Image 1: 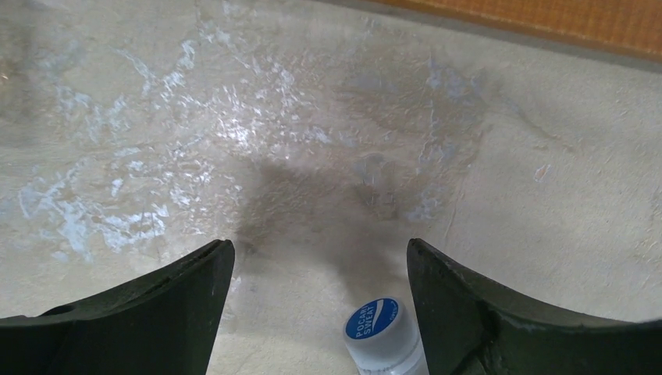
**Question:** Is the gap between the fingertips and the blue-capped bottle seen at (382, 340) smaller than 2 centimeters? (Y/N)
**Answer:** N.

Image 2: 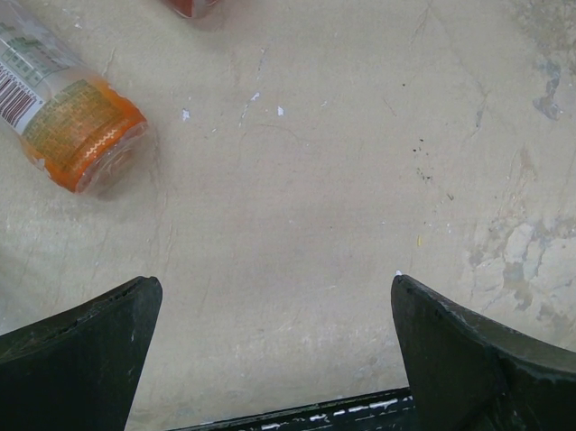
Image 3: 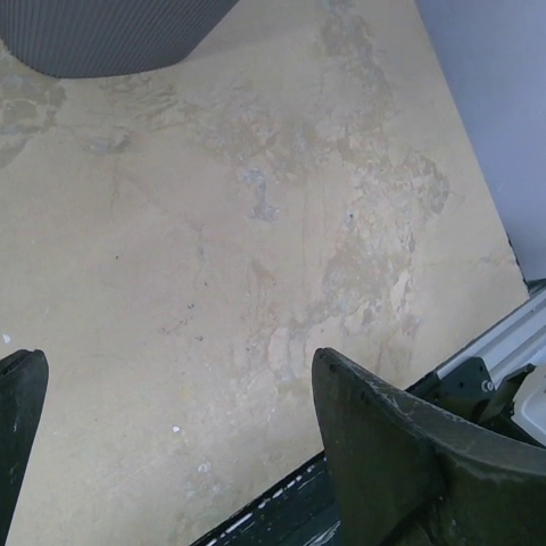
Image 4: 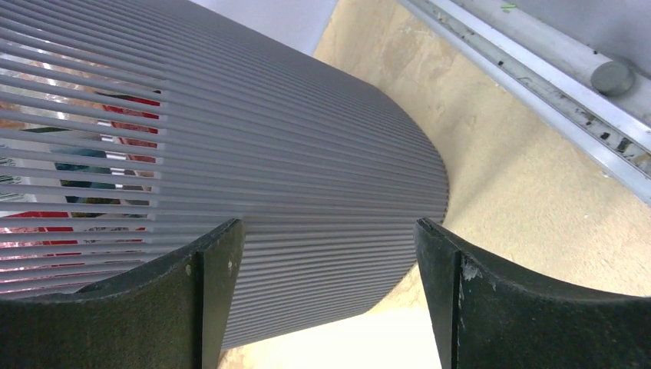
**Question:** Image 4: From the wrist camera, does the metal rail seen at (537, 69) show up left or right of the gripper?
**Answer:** Right.

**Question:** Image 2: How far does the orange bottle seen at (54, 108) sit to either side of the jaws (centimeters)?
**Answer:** Left by 11.7 centimeters.

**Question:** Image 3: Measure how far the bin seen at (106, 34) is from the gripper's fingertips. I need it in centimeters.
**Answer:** 31.5 centimeters.

